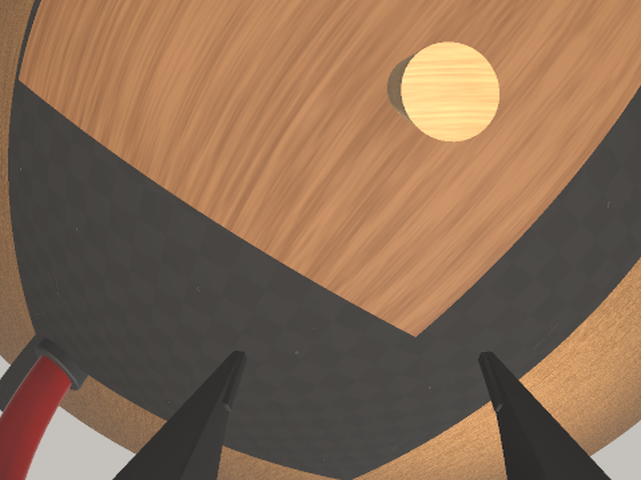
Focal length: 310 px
### What's the z-distance of the cylinder near <445, 91> from the camera?
roughly 8.8 centimeters

### How far away from the viewer does the point at <394, 398> sit?
roughly 25.4 centimeters

### Which object has the greater depth, the point at <242, 168> or the point at <421, 58>?
the point at <242, 168>

### Between the point at <402, 446> and the point at <391, 320>, what's closest to the camera?
the point at <391, 320>

### Determine the distance from the cylinder near <445, 91> to the point at <394, 398>.
roughly 25.7 centimeters

### Could you work out the distance between the point at <391, 320> and the point at <242, 168>?
roughly 13.9 centimeters

